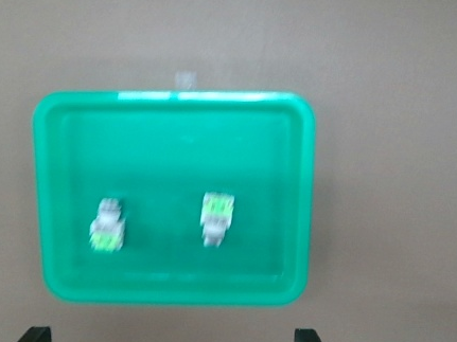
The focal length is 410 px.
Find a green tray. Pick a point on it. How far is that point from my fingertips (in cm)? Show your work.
Where the fingertips would meet: pixel (174, 337), depth ≈ 16.4 cm
Green tray: pixel (151, 150), depth ≈ 51.8 cm
Ahead = object depth − fingertip depth = 51.8 − 16.4 = 35.4 cm
Right of the fingertips ≈ -5.2 cm
Down from the fingertips ≈ -10.2 cm
Distance = √(ahead² + right² + down²) = √(35.4² + (-5.2)² + (-10.2)²) = 37.2 cm
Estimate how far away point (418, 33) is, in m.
0.48
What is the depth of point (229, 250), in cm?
54.0
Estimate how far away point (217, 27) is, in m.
0.49
